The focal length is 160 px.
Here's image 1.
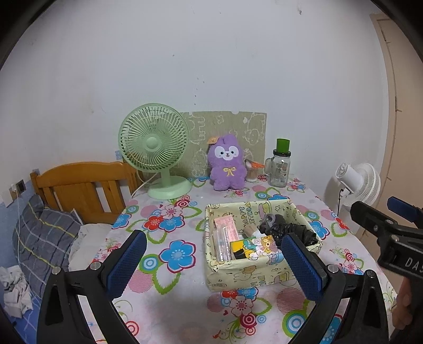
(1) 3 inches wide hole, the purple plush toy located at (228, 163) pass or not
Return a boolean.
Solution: false
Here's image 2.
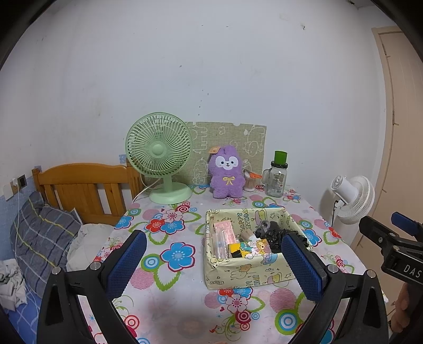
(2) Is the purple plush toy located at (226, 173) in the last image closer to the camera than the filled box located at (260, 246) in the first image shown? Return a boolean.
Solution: false
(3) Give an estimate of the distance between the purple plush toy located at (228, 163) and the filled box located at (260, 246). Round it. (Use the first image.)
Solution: 15 inches
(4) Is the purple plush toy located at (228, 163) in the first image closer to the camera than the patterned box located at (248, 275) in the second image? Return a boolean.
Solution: false
